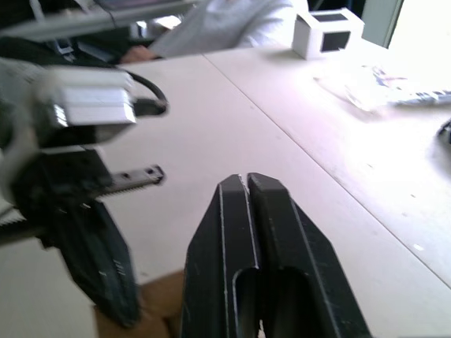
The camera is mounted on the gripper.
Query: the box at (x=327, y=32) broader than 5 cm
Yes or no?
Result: yes
